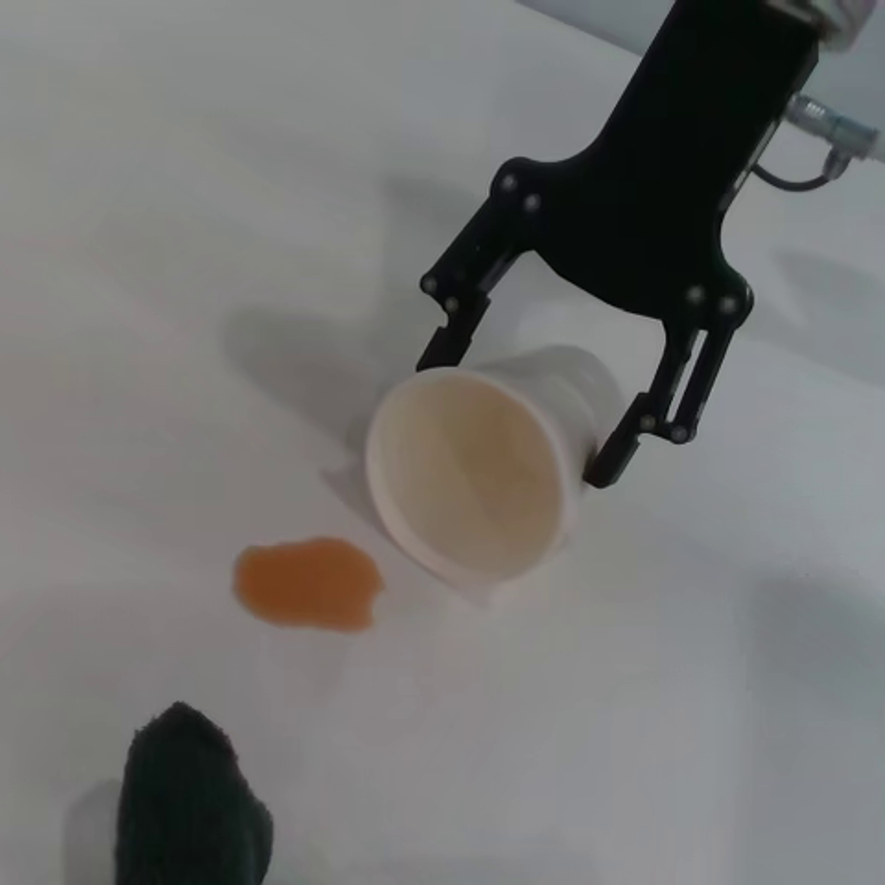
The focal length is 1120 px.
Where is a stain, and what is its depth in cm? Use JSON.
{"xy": [306, 583], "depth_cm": 34.8}
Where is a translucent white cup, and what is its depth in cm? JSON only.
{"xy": [476, 474], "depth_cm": 38.0}
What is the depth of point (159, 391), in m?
0.395
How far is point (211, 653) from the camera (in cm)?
31.7
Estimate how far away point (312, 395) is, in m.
0.419
